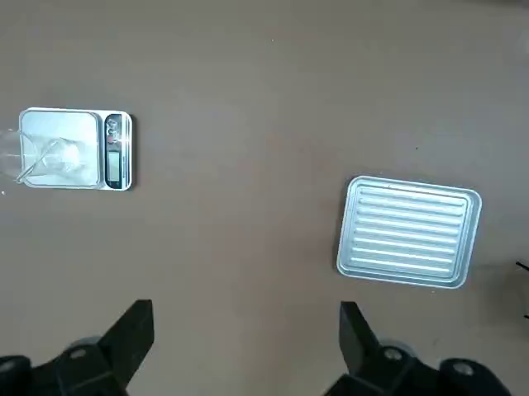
1. Determine the physical width of the ribbed silver tray. Roughly is fine.
26 centimetres
2. Estimate depth: the ribbed silver tray. Roughly is fine.
63 centimetres
